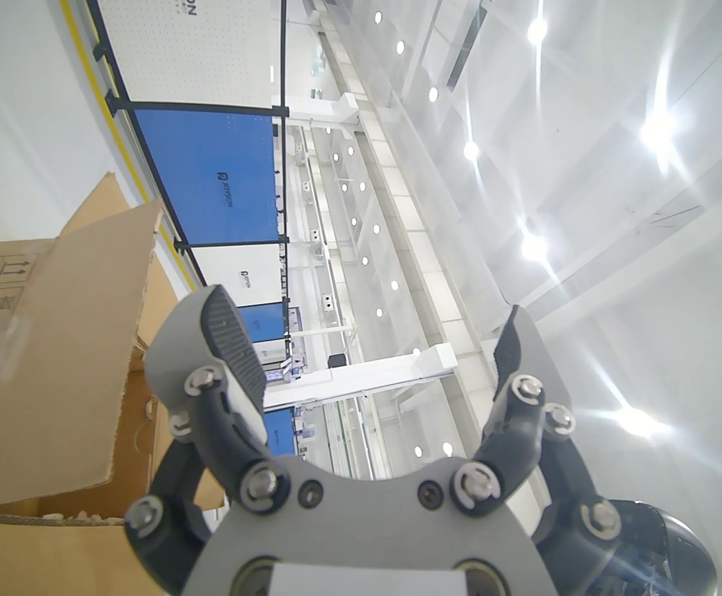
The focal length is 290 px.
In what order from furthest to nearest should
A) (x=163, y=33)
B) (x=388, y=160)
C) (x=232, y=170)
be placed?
(x=388, y=160)
(x=232, y=170)
(x=163, y=33)

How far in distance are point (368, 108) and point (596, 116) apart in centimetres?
564.9

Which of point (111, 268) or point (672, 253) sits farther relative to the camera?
point (672, 253)

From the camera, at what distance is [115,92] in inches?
68.95

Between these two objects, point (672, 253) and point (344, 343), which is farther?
point (344, 343)

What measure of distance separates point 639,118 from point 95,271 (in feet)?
15.851

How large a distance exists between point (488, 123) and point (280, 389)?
6327mm

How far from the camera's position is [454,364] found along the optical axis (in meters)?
5.376

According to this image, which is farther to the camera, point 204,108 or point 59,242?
point 204,108

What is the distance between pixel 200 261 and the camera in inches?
126.14

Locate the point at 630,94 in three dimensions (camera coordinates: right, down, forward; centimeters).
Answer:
(317.0, -240.4, 290.2)

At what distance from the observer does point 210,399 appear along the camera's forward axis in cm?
7.4

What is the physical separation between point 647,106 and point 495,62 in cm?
260.1

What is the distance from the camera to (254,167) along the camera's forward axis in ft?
7.823

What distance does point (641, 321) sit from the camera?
10.278 feet

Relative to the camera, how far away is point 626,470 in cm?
338.5

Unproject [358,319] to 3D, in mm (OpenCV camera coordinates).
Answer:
(-65, 572, 7666)

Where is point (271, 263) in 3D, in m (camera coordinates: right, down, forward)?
(-1.084, -0.416, 3.486)

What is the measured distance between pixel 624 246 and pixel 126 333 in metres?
4.733

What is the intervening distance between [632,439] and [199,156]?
224.60 inches

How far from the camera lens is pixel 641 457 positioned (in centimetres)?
322.1

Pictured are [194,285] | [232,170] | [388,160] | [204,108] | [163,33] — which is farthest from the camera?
[388,160]

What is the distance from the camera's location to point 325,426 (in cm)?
750.1
